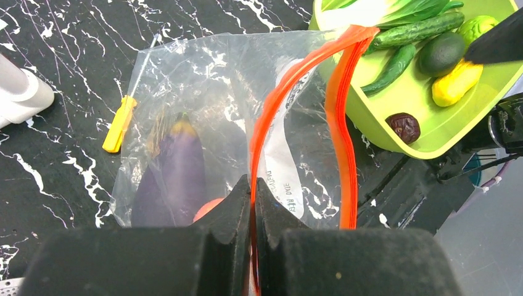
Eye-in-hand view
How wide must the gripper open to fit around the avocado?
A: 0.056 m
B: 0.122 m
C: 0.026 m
A: 0.056 m
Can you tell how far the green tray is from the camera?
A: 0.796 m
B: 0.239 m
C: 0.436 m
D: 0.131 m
C: 0.436 m
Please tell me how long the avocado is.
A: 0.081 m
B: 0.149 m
A: 0.081 m
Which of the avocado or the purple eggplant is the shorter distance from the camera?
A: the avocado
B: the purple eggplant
B: the purple eggplant
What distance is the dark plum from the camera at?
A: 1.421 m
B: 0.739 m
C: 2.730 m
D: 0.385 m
D: 0.385 m
